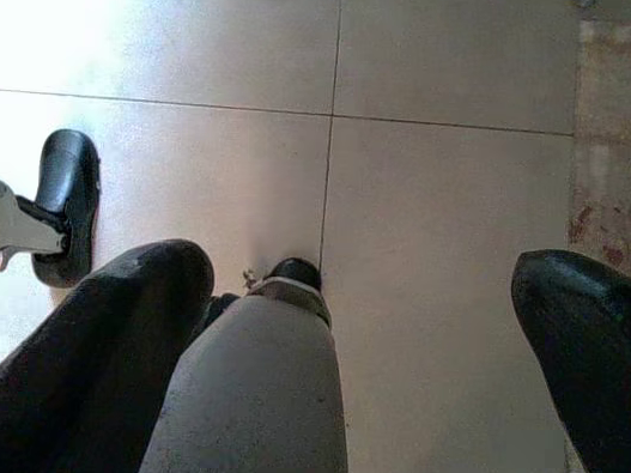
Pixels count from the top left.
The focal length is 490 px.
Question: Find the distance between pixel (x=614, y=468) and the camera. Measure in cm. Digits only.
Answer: 7.3

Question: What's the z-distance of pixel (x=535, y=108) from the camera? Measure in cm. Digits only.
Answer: 57.7

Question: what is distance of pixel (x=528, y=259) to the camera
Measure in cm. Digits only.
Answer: 9.6

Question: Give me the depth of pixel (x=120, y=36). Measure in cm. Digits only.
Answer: 56.6

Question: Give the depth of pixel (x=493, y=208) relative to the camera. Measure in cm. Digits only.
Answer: 58.8

